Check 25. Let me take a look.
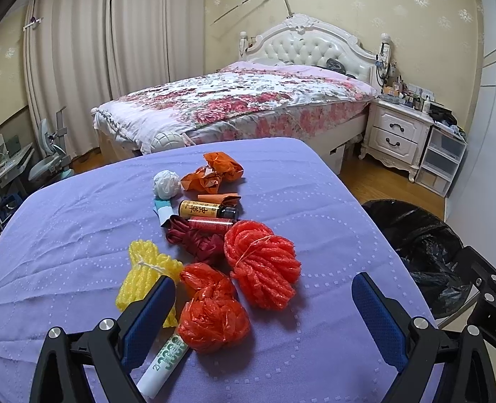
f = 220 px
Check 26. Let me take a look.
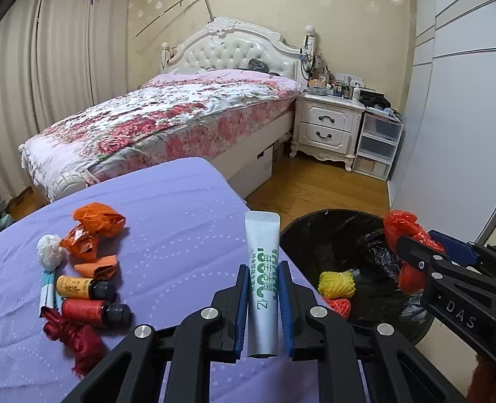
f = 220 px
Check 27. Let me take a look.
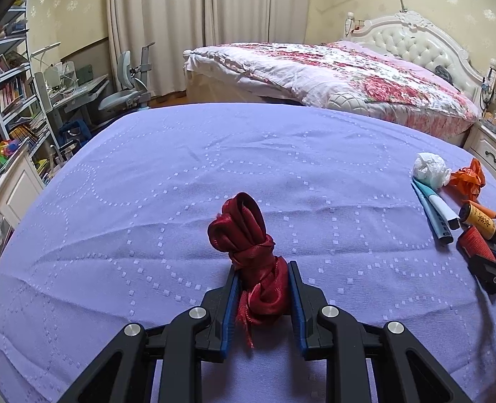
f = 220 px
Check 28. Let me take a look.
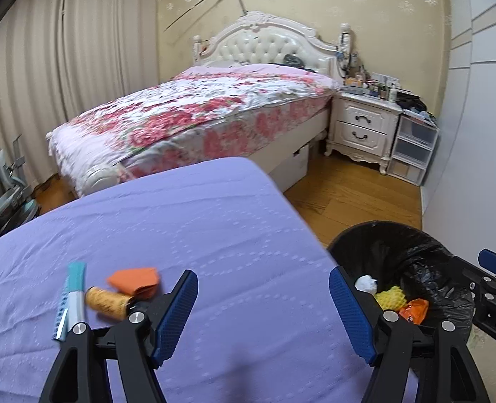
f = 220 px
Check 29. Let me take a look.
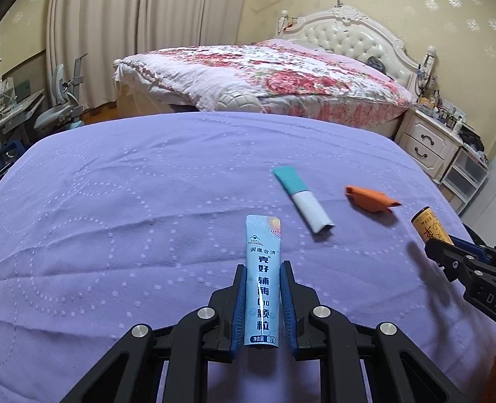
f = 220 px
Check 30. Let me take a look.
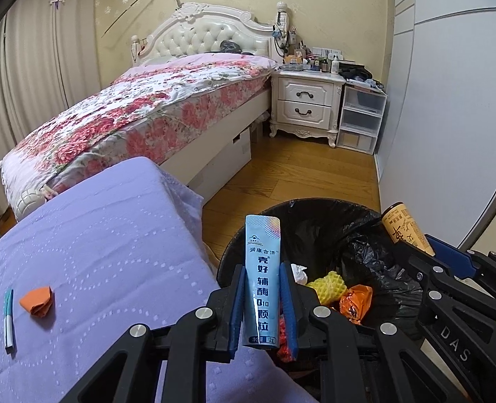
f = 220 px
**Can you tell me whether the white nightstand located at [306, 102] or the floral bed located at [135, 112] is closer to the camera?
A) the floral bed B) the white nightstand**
A) the floral bed

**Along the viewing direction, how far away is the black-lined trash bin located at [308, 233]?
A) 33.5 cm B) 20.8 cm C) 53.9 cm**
A) 33.5 cm

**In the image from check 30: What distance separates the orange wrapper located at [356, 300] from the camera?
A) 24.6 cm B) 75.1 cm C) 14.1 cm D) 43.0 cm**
A) 24.6 cm

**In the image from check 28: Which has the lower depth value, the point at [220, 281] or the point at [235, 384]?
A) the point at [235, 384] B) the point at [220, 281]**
A) the point at [235, 384]

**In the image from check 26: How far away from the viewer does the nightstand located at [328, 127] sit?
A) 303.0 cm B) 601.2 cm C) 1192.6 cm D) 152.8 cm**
D) 152.8 cm

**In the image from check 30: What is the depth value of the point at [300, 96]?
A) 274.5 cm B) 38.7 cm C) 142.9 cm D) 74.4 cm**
C) 142.9 cm

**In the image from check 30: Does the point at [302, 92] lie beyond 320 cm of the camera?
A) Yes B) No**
B) No

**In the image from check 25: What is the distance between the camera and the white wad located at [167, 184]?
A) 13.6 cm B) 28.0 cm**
B) 28.0 cm

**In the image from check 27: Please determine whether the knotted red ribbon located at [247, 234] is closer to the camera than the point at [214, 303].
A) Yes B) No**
B) No

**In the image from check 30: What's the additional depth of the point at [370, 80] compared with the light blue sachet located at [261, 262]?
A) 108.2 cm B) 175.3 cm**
A) 108.2 cm

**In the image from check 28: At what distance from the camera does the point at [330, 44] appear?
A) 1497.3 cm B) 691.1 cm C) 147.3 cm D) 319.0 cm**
C) 147.3 cm

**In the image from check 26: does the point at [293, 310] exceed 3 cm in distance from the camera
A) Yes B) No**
A) Yes

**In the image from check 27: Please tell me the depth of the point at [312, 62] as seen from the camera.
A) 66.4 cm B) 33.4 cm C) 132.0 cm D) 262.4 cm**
A) 66.4 cm

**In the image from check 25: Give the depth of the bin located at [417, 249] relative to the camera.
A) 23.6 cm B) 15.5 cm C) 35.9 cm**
C) 35.9 cm

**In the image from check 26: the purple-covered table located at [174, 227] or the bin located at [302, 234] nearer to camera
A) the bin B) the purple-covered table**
B) the purple-covered table

